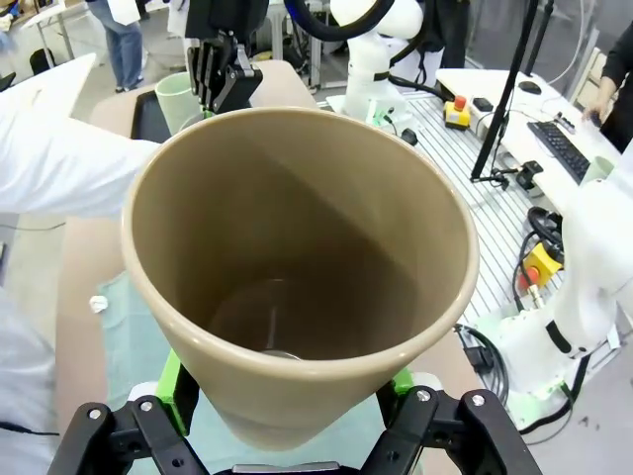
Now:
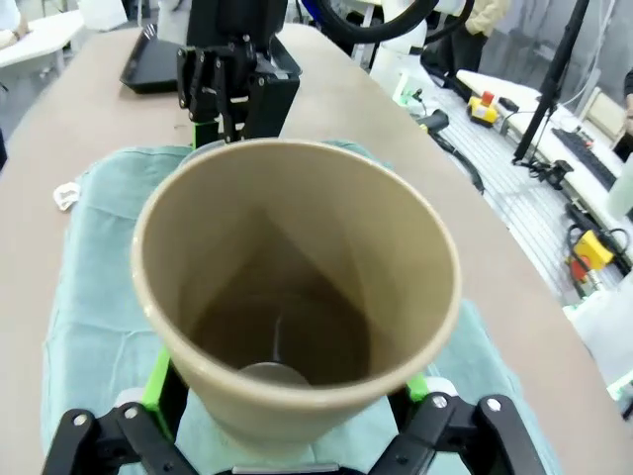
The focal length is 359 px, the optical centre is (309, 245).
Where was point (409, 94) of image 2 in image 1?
[381, 115]
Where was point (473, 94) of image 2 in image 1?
[449, 96]
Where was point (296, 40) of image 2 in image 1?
[269, 88]
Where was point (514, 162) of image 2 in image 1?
[472, 180]
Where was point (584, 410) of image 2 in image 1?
hidden
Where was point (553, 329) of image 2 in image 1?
[445, 362]
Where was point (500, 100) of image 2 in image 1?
[475, 101]
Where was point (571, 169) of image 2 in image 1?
[540, 170]
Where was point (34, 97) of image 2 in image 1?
hidden
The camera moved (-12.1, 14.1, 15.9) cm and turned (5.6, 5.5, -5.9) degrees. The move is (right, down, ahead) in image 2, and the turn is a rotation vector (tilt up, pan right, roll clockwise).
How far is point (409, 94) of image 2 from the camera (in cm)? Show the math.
In image 1: (381, 115)
Lens distortion: too large to triangulate
Estimated depth ≈ 86.9 cm
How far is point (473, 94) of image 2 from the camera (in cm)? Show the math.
In image 1: (449, 96)
Lens distortion: too large to triangulate
Estimated depth ≈ 104.4 cm
